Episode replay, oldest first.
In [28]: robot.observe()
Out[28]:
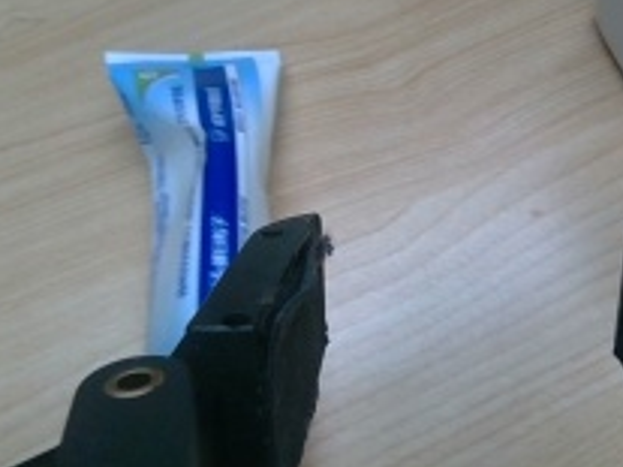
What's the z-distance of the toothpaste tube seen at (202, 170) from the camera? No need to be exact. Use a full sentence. The depth at the toothpaste tube seen at (202, 170) is 196 millimeters.
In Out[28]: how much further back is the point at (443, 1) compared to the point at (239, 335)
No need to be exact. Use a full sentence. Seen from the camera, the point at (443, 1) lies further off than the point at (239, 335) by about 179 millimeters.
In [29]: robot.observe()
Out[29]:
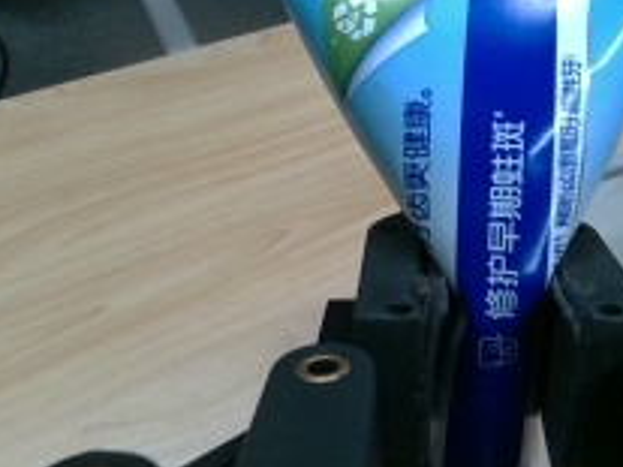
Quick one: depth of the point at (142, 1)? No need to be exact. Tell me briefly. The point at (142, 1) sits 1602 millimeters from the camera.
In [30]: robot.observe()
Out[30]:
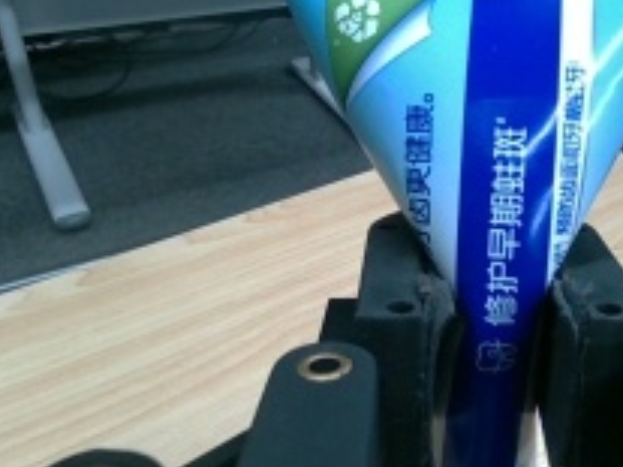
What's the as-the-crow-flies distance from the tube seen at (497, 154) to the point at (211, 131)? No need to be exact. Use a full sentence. Going straight from the tube seen at (497, 154) to the point at (211, 131) covers 1671 millimeters.
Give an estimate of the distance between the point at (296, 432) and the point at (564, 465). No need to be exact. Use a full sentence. The segment joining the point at (296, 432) and the point at (564, 465) has a length of 39 millimeters.
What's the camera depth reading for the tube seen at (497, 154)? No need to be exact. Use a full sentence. Judging by eye, the tube seen at (497, 154) is 79 millimeters from the camera.
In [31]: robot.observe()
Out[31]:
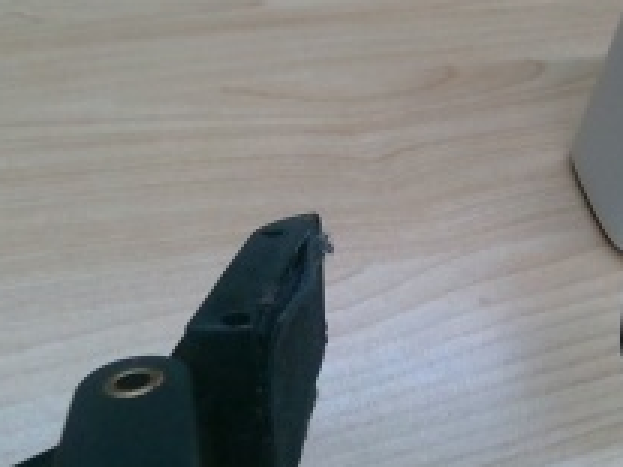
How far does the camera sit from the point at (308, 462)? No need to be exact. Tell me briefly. The depth of the point at (308, 462) is 179 millimeters.
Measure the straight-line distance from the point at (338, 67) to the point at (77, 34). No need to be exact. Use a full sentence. distance from the point at (338, 67) to the point at (77, 34) is roughly 108 millimeters
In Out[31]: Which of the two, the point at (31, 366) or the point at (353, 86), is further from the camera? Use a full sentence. When the point at (31, 366) and the point at (353, 86) are compared by camera distance, the farther is the point at (353, 86).
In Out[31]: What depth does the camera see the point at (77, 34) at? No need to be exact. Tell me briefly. The depth at the point at (77, 34) is 287 millimeters.
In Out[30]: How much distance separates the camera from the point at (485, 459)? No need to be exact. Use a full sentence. In camera coordinates, the point at (485, 459) has a depth of 90 millimeters.
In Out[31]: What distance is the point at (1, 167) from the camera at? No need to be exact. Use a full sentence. The camera sees the point at (1, 167) at a depth of 242 millimeters.
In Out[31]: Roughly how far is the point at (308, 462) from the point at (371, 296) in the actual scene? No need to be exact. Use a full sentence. The point at (308, 462) and the point at (371, 296) are 56 millimeters apart.
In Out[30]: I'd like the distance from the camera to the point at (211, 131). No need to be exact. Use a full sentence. The range from the camera to the point at (211, 131) is 1710 millimeters.
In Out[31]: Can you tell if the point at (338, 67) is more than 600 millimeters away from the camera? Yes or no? no
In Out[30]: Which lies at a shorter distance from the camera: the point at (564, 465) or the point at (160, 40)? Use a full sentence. Measured from the camera, the closer of the point at (564, 465) and the point at (160, 40) is the point at (564, 465).
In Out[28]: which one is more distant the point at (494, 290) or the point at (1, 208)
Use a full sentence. Between the point at (494, 290) and the point at (1, 208), the object deeper in the scene is the point at (1, 208).
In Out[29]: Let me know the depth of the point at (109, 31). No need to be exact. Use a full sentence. The point at (109, 31) lies at roughly 1537 millimeters from the camera.
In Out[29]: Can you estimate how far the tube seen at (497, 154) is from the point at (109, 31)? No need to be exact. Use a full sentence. The distance of the point at (109, 31) from the tube seen at (497, 154) is about 1592 millimeters.
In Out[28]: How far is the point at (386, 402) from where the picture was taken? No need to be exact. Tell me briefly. The depth at the point at (386, 402) is 185 millimeters.
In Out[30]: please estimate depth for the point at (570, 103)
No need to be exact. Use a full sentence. Measured from the camera, the point at (570, 103) is 76 millimeters away.
